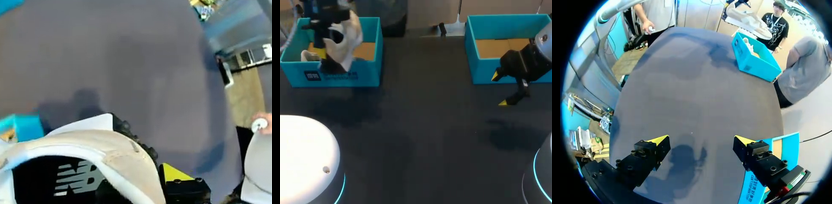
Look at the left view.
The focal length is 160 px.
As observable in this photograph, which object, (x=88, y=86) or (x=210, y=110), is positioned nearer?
(x=88, y=86)

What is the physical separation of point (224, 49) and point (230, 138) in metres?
0.60

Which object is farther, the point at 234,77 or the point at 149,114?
the point at 234,77

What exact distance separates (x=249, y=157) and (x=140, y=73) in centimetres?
61.2

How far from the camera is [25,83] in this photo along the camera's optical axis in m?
0.35

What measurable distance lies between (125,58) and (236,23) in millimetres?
632

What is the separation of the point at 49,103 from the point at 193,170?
50.4cm

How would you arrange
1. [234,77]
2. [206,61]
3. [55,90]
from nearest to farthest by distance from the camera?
[55,90] < [206,61] < [234,77]

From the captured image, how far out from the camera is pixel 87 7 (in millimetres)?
415

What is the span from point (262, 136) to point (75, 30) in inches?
33.17

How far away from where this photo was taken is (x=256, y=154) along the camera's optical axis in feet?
1.65

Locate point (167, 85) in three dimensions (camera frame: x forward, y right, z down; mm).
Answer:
(470, 95, -52)

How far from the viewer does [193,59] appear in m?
0.51

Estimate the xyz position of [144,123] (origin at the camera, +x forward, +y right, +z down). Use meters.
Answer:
(0.440, 0.024, 0.061)

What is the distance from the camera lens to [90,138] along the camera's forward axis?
0.09 metres

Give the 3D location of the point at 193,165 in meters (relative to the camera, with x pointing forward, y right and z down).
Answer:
(0.477, 0.195, 0.221)

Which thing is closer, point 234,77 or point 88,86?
point 88,86

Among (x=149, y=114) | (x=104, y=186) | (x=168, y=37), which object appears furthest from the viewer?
(x=168, y=37)

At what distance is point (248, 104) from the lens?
1.67m

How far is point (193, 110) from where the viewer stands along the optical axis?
19.32 inches

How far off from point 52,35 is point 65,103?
20.9 centimetres

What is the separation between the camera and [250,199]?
1.591 ft

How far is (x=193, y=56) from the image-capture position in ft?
1.67
